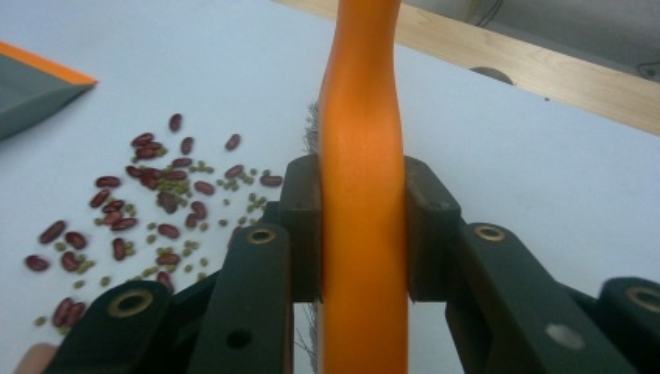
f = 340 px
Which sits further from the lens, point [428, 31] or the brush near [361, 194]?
point [428, 31]
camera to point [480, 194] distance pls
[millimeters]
around 240 millimeters
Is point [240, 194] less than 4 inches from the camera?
no
